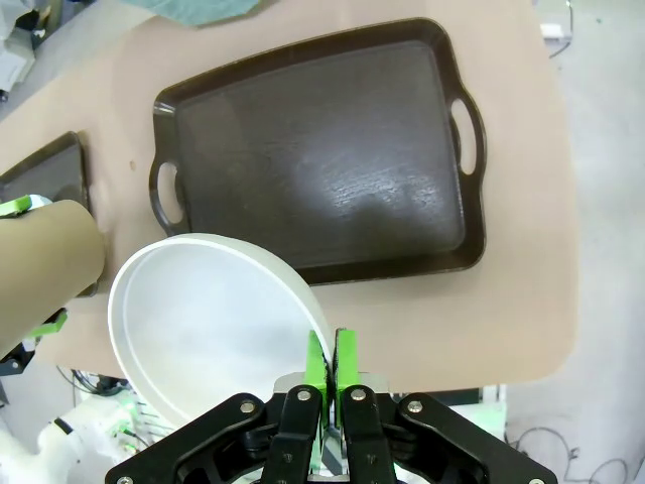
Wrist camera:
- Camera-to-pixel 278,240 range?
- Close to 45.0 cm.
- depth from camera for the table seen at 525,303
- It's 39.1 cm away.
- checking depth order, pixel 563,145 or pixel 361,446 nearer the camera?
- pixel 361,446
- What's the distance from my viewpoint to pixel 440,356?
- Looks like 42.7 cm.
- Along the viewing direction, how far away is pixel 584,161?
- I'd say 105.9 cm.
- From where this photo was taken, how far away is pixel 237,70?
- The depth is 41.4 cm.
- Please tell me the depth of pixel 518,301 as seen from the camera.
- 39.3 cm or so.
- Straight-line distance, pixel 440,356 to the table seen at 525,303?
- Estimated: 12.4 cm.
